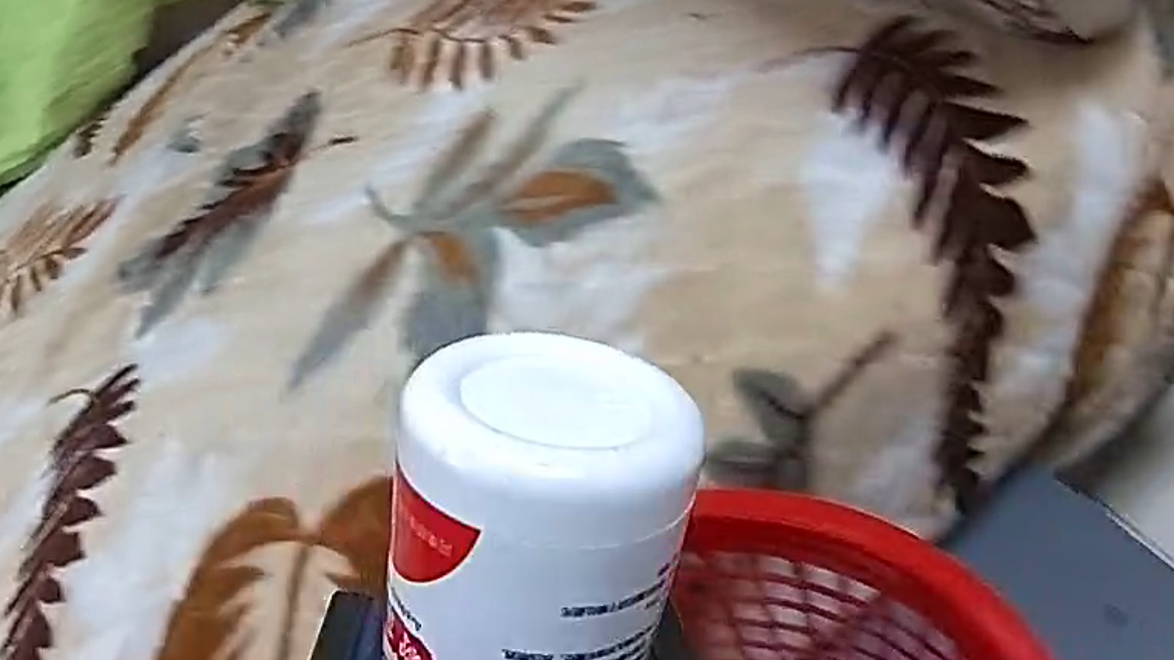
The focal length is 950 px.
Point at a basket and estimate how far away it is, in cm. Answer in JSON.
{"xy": [960, 617], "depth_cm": 19.2}
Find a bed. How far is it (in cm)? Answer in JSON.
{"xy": [512, 170], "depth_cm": 39.4}
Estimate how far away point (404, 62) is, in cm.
52.8
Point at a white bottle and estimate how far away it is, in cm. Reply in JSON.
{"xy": [536, 586], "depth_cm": 8.4}
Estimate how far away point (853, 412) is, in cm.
28.7
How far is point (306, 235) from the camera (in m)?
0.436
